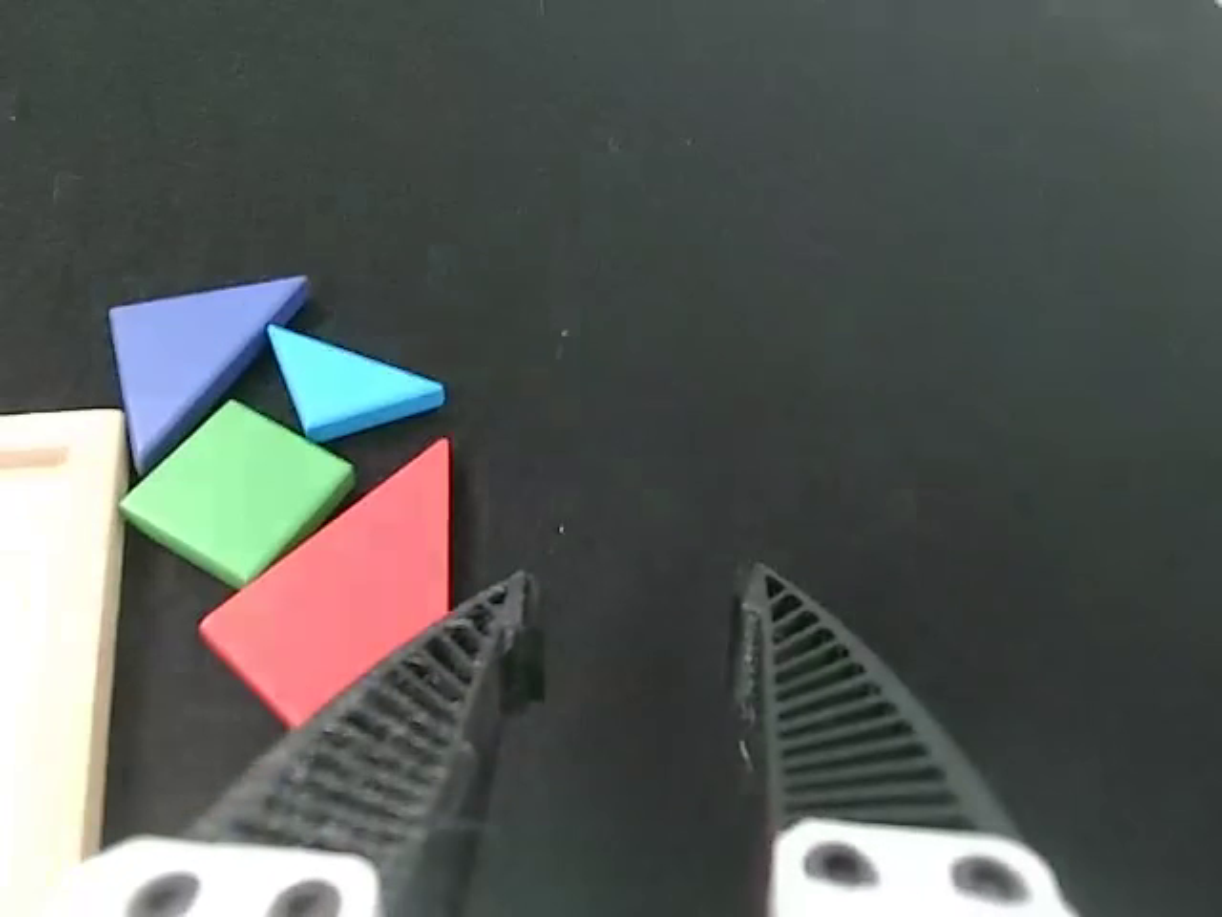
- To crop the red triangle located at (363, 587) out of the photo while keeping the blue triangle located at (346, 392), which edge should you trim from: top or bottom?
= bottom
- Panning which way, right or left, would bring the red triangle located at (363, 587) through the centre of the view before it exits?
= left
